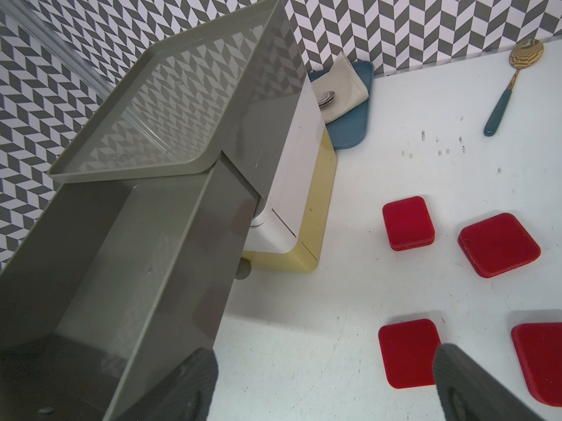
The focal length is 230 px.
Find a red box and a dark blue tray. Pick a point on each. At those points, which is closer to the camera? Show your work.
Red box: pixel (410, 230), depth ≈ 29.1 cm
Dark blue tray: pixel (347, 130), depth ≈ 42.5 cm
Comparison: 29.1 < 42.5
Answer: red box
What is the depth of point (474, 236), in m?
0.266
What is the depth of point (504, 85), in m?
0.368
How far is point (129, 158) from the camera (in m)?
0.200
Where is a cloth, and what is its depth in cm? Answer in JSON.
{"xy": [342, 81], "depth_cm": 46.3}
